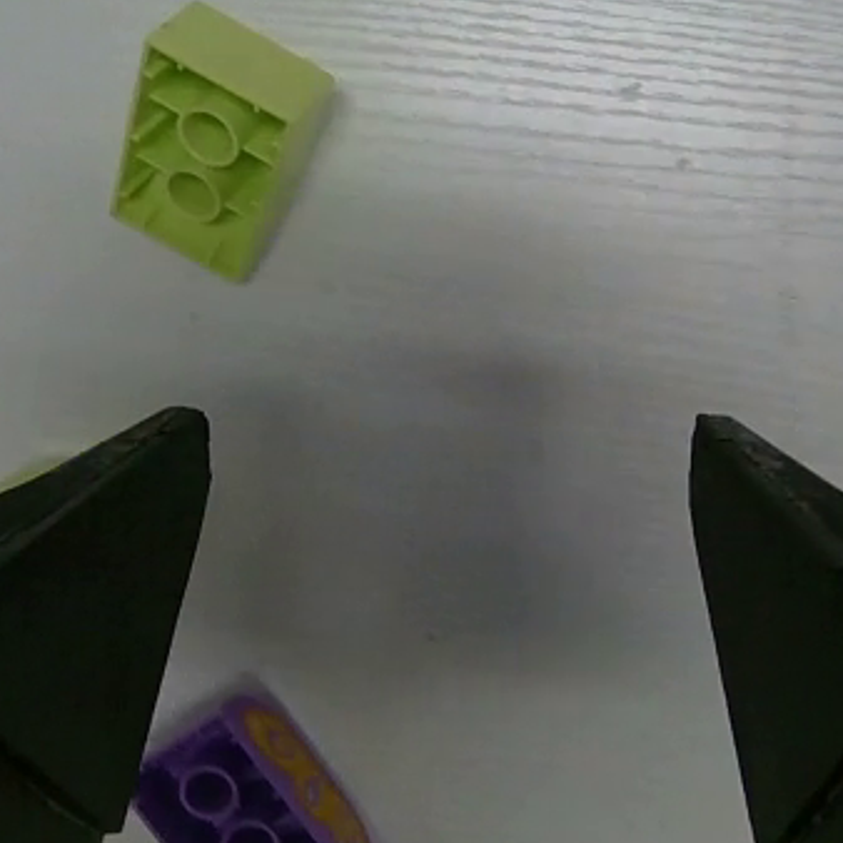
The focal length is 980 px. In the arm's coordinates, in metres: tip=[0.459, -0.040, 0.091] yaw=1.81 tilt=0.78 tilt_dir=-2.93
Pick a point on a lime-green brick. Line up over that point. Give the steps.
Lime-green brick: at (230, 110)
Spot straight below the gripper: (453, 361)
Offset right in the picture: about -0.042 m
Offset up in the picture: about 0.052 m
Picture right, in the arm's axes = (cos(yaw), sin(yaw)) = (cos(1.81), sin(1.81)) = (-0.237, 0.972)
Picture up, in the arm's axes = (-sin(yaw), cos(yaw)) = (-0.972, -0.237)
Move = offset right * picture right + offset up * picture up = -0.042 * (-0.237, 0.972) + 0.052 * (-0.972, -0.237) = (-0.041, -0.053) m
Goal = tip + move = (0.459, -0.040) + (-0.041, -0.053) = (0.418, -0.093) m
Length of the move = sqrt((-0.041)^2 + (-0.053)^2) = 0.067 m
Lined up before the move (within 0.02 m)? 0.067 >= 0.02, so no
